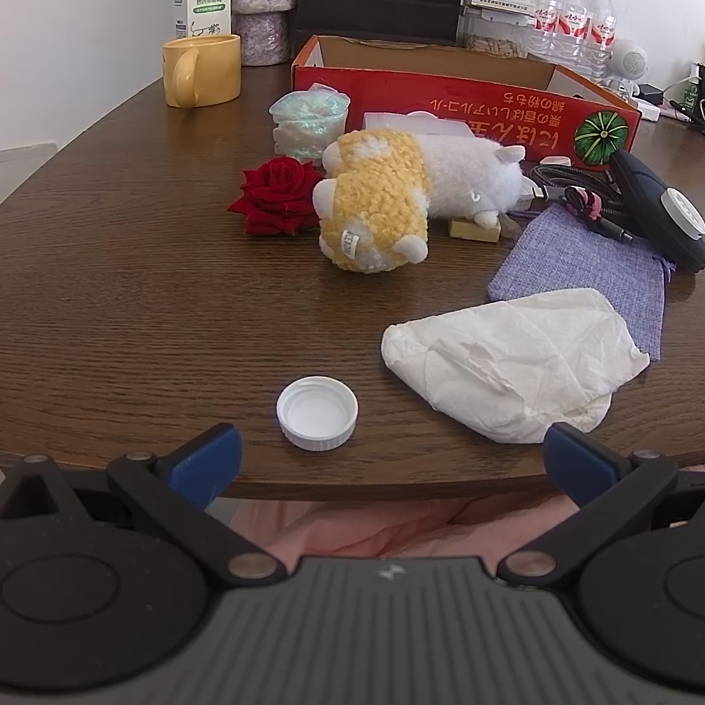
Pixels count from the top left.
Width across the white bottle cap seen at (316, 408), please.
1.2 inches
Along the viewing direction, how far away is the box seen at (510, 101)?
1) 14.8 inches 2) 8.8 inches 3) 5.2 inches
1)
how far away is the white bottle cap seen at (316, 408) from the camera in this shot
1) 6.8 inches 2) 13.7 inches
1)
